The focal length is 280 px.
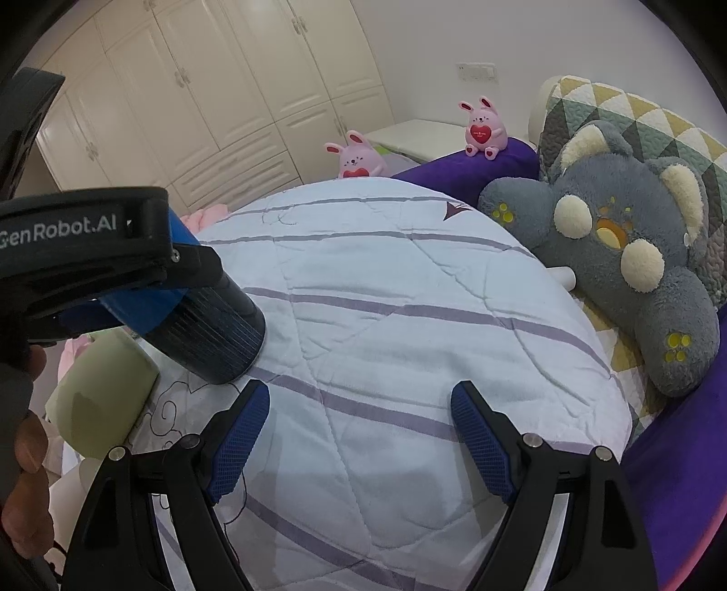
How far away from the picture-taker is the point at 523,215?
1.663ft

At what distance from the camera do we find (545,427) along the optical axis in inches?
3.56

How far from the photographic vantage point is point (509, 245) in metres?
0.17

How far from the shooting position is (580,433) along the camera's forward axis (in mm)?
83

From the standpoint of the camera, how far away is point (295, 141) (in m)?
1.59

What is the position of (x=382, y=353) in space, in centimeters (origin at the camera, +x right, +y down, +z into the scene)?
(1.2, 2.1, 14.2)

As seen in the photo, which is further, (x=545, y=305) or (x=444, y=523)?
(x=545, y=305)

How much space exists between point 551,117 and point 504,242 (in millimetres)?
681

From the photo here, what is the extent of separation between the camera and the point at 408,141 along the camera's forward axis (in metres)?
1.10

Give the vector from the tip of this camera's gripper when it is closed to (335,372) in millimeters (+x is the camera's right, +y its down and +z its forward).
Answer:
(-13, -5, 14)

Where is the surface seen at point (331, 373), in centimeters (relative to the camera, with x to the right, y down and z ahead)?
(-1.4, 3.2, 14.4)

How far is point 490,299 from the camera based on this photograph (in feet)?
0.46

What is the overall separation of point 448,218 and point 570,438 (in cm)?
17.2

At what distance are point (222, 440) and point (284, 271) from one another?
16.6 cm

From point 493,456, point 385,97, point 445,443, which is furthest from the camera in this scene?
point 385,97

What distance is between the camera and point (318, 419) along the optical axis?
12.8 centimetres

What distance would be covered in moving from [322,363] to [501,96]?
1224mm

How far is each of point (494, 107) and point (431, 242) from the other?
620 mm

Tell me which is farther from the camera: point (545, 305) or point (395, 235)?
point (395, 235)

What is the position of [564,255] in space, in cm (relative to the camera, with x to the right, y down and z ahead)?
(42.8, -11.7, 45.9)

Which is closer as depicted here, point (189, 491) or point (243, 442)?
point (189, 491)

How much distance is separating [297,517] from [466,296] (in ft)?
0.46

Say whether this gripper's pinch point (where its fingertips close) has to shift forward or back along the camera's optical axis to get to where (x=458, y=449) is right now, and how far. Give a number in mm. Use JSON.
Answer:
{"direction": "back", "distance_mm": 31}

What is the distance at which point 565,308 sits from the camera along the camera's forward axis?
0.420ft

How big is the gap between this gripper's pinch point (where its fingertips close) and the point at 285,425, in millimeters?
44

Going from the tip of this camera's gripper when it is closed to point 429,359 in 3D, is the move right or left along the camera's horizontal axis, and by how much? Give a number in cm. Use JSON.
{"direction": "right", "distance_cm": 3.3}

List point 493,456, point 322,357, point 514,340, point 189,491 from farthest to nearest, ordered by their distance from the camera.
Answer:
1. point 322,357
2. point 514,340
3. point 493,456
4. point 189,491
